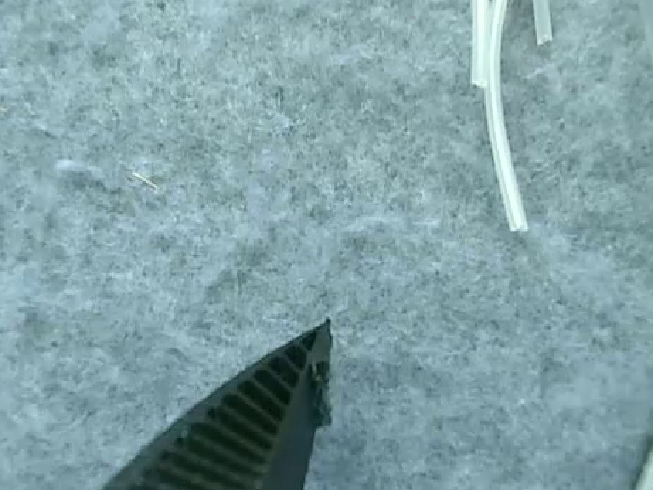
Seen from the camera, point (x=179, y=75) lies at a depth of 14.3 cm.
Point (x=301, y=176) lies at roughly 13.8 cm from the camera.
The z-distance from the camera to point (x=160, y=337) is 14.1 cm.
